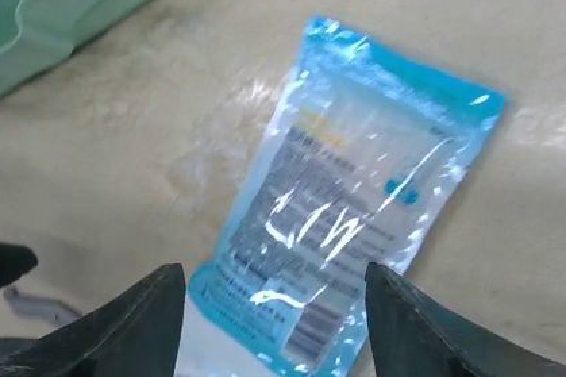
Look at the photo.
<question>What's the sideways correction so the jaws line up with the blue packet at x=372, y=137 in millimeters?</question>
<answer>right 42 mm</answer>
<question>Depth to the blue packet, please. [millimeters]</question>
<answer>229 mm</answer>
